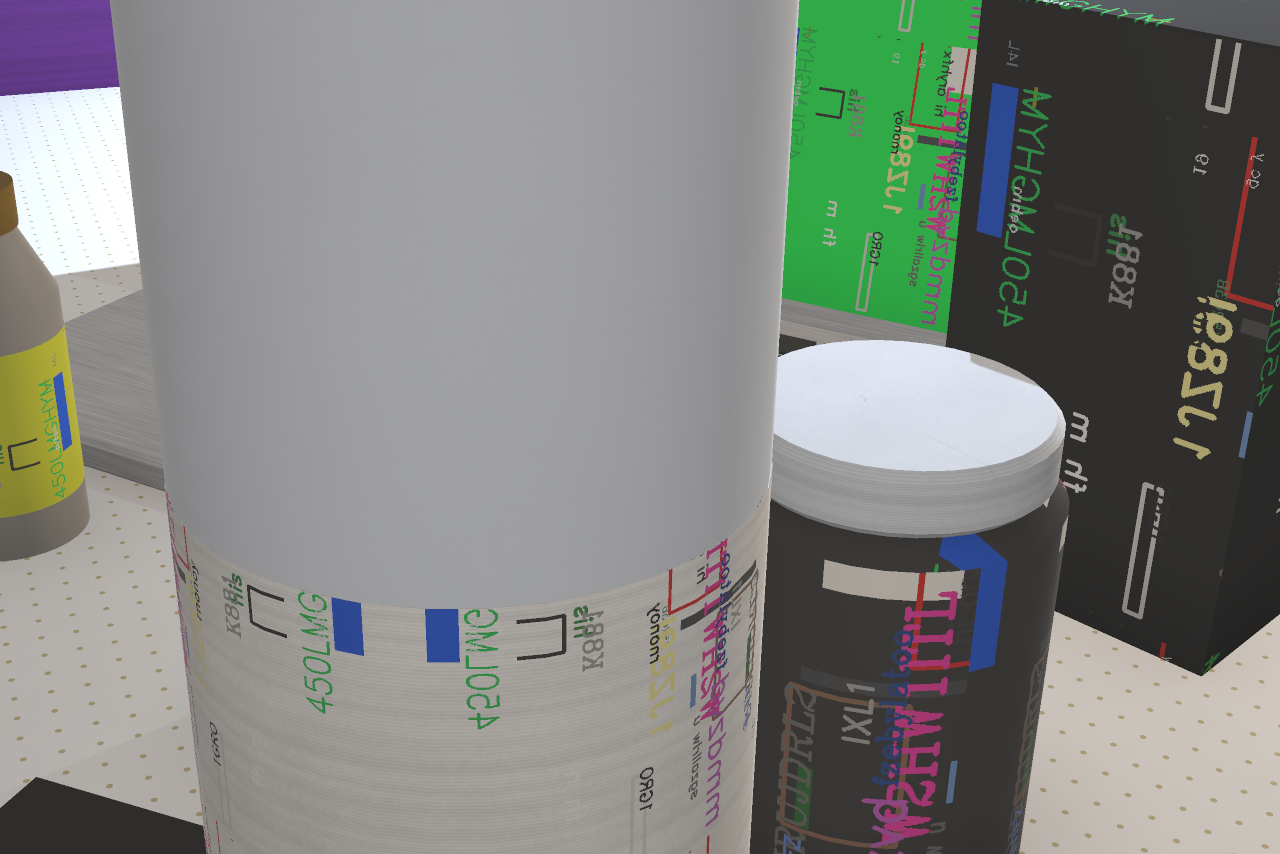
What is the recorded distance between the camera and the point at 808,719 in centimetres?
36.1

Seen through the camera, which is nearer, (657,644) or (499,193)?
(499,193)

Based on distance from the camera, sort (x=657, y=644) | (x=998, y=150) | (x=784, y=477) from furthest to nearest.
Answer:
(x=998, y=150), (x=784, y=477), (x=657, y=644)

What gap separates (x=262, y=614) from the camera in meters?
0.223

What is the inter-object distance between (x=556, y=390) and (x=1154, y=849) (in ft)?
0.887

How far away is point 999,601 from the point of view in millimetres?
348

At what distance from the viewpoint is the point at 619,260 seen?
0.200m

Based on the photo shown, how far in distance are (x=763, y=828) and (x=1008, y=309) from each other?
18.0 centimetres

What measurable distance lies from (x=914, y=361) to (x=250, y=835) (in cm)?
19.6

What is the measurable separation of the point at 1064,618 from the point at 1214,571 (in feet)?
0.176

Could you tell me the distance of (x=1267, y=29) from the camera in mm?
427

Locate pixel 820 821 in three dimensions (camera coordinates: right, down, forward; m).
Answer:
(0.039, 0.085, 0.371)

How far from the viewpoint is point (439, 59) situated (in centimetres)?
18.4

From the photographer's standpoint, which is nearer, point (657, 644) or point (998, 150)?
point (657, 644)

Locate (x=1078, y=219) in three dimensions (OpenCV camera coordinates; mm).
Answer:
(118, -56, 463)

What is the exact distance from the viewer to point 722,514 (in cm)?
22.9

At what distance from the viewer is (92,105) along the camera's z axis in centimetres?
98.2

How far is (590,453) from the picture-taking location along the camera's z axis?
8.24 inches

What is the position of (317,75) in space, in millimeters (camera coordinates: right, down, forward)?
(-35, -38, 187)

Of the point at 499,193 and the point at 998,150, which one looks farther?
the point at 998,150

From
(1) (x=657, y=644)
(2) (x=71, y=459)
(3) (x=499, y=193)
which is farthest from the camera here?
(2) (x=71, y=459)

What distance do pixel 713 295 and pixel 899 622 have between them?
151 mm

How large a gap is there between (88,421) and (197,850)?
26.2 cm
